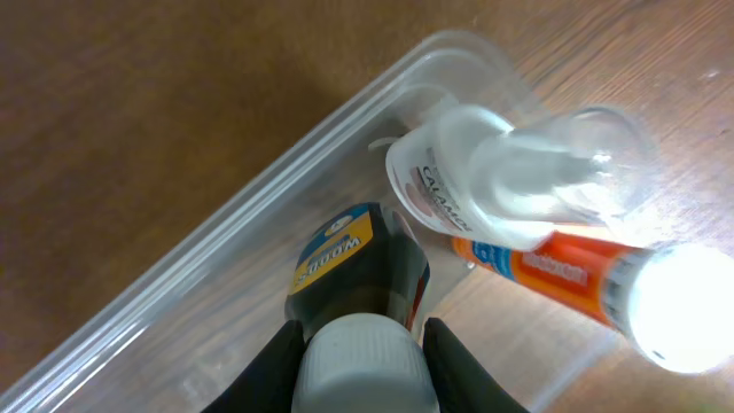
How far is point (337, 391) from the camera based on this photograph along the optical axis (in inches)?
2.70

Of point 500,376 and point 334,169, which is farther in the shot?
point 500,376

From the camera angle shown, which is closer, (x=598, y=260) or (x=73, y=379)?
(x=598, y=260)

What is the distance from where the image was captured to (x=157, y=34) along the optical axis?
0.211 m

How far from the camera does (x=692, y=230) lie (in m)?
0.261

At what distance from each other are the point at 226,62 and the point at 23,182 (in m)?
0.131

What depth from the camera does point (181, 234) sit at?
21.8 cm

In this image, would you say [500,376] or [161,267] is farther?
[500,376]

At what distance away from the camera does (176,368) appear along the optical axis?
0.221 m

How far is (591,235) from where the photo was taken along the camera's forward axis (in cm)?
25.0

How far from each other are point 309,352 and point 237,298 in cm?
16.1

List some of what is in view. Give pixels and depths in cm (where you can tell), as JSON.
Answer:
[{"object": "orange bottle", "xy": [563, 264], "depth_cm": 13.1}, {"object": "container", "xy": [218, 248], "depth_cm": 22.1}, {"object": "small dark bottle", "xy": [343, 258]}, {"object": "white bottle", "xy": [504, 172], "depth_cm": 11.6}]

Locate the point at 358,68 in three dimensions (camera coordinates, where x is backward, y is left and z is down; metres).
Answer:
(-0.226, 0.006, -0.084)

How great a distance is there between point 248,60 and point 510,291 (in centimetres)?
22.0

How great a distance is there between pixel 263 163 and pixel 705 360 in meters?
0.208

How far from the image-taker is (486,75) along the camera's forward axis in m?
0.236

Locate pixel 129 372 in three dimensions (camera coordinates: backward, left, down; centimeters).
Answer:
(-21.8, 14.1, 9.7)

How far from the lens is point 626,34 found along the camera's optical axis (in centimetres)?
24.7
